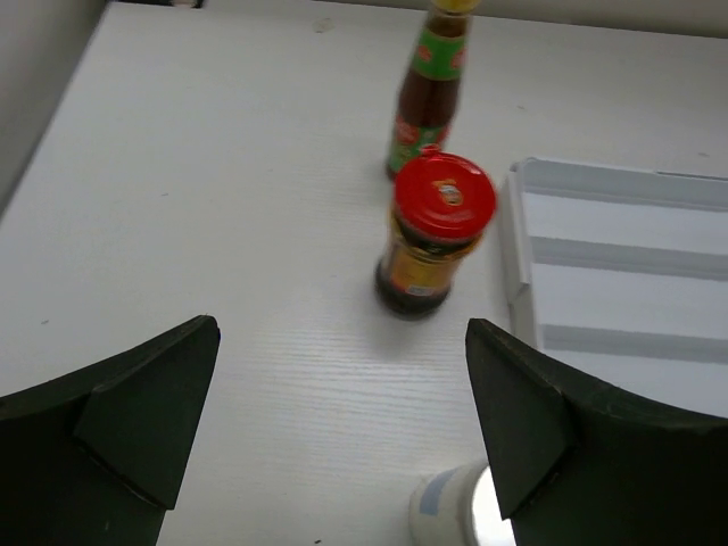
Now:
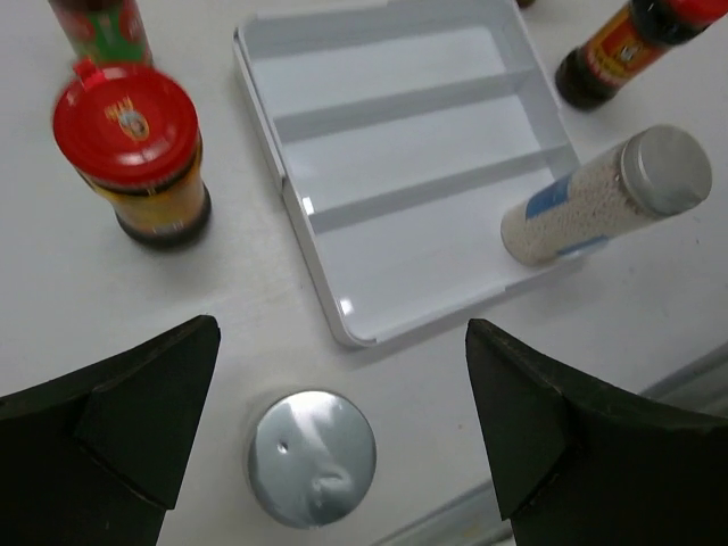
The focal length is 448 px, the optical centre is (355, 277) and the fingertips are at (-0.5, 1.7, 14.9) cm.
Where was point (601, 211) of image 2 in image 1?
out of view
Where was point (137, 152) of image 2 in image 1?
[442, 213]
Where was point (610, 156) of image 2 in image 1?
out of view
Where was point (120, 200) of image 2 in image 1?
[406, 248]
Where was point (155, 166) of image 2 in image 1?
[451, 227]
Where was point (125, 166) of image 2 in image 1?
[430, 217]
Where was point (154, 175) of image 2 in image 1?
[445, 234]
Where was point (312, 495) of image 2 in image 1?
out of view
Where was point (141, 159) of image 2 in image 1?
[443, 218]
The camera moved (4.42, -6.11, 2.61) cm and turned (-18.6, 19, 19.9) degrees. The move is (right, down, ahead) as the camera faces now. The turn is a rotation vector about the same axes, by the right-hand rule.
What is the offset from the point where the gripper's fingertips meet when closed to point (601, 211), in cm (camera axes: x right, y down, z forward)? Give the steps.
In image 1: out of view, so can't triangulate
Depth ≈ 30.3 cm
Right of the camera ≈ 16.8 cm
Down from the camera ≈ -4.5 cm
Offset = (right, down, depth) - fingertips = (16.8, -4.5, 30.3) - (-0.5, 1.7, 14.9) = (17.3, -6.2, 15.4) cm
If I closed now, would that point be between the fingertips? no
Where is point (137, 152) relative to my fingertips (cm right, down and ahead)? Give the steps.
In image 1: (442, 213)
Lens distortion: small
Corrected for the turn = (442, 213) rotated by (18.6, -19, -19.9) degrees = (237, 51)
Disparity in y = 51 - 152 = -101 px
Pixels from centre = 51 - 277 = -226 px
Depth = (focal length × move down - pixels from centre × move ahead) / disparity = (448 × (-6.11) - (-226) × 2.61) / (-101) = (-2737.28 - (-589.86)) / (-101) = -2147.42 / (-101) = 21.3 cm
Right of the camera = (x - centre x) × depth / focal length = (137 - 355) × 21.3 / 448 = -10.4 cm
Down from the camera = (y - centre y) × depth / focal length = (152 - 277) × 21.3 / 448 = -5.9 cm
Offset = (right, down, depth) - fingertips = (-10.4, -5.9, 21.3) - (-0.5, 1.7, 14.9) = (-9.9, -7.6, 6.4) cm
If I closed now, would that point be between the fingertips? no
